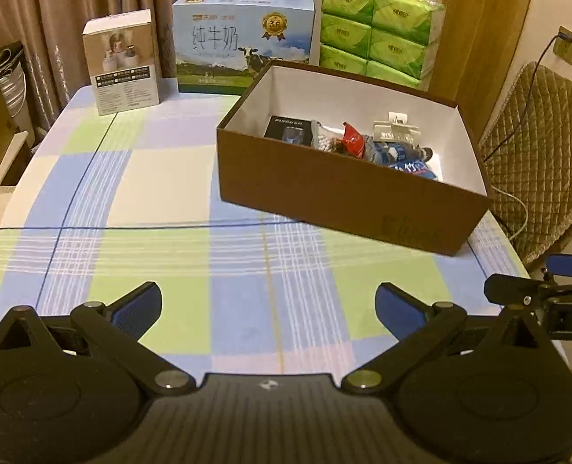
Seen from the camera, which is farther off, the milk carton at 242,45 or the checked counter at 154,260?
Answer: The milk carton.
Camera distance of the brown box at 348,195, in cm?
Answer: 38.3 cm.
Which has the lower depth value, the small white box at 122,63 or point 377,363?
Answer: Point 377,363.
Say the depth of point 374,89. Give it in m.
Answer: 0.506 m.
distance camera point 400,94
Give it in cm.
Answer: 49.9 cm.
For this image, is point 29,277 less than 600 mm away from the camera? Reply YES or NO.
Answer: YES.
